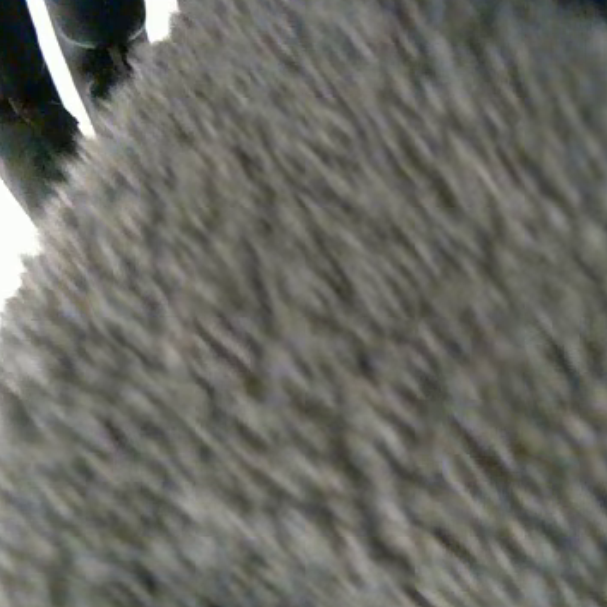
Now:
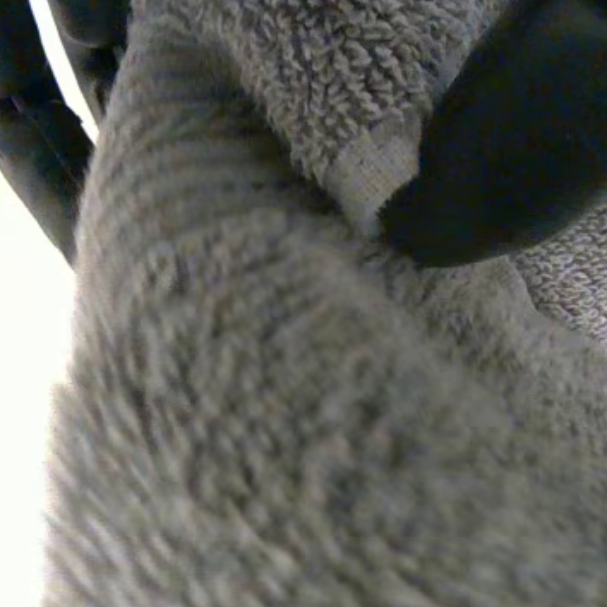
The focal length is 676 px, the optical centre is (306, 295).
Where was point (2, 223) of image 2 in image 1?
out of view
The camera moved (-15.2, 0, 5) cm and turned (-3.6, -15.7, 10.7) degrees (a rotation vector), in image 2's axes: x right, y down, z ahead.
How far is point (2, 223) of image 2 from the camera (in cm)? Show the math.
In image 1: out of view, so can't triangulate
Depth ≈ 52.2 cm
